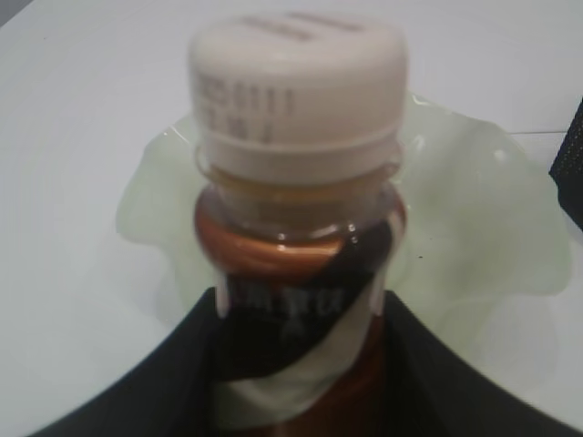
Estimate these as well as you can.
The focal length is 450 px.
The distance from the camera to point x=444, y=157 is 11.0 inches.
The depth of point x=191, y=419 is 3.0 inches.
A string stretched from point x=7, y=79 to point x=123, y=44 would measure 5.2 inches.
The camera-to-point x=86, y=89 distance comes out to 17.2 inches.
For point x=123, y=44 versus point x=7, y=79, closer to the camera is point x=7, y=79.
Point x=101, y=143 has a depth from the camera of 14.2 inches.
